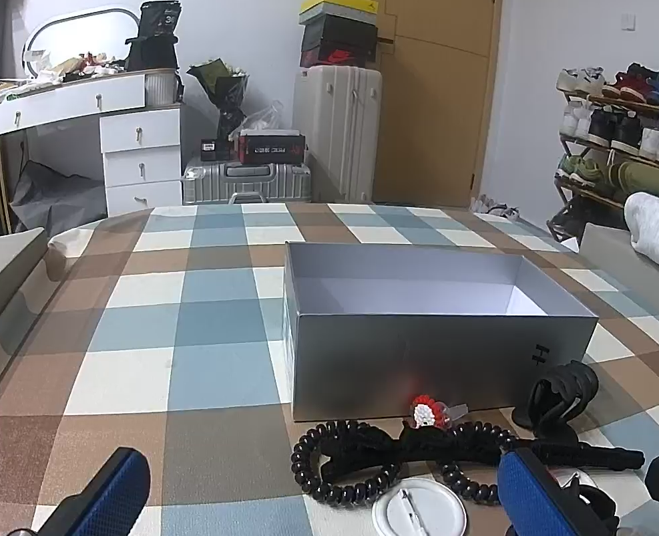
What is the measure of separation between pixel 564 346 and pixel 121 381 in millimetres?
267

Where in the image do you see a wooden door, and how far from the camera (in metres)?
(428,47), 2.089 metres

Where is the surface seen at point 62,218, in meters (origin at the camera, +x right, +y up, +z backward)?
(-1.163, 0.266, -1.532)

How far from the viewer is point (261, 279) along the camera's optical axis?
36.5cm

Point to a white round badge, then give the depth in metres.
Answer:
(419, 518), 0.150 metres

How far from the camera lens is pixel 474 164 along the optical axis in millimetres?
2461

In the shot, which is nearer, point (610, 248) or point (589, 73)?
point (610, 248)

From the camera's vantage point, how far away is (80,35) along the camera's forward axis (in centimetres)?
149.8

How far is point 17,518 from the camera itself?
118mm

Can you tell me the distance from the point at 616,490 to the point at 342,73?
1.69 metres

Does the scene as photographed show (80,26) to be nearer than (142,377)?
No

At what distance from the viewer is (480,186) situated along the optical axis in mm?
2512

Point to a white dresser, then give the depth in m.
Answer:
[135, 147], 1.501 m

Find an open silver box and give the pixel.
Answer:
[428, 348]

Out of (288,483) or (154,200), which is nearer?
(288,483)

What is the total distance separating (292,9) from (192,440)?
7.077 ft

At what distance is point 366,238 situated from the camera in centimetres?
49.3

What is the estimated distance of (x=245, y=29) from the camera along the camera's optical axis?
1784 millimetres

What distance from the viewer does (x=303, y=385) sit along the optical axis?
0.619 feet

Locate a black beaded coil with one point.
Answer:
(342,467)

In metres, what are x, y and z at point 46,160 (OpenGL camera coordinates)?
(-1.466, 0.636, -1.747)

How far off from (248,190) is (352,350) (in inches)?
53.76
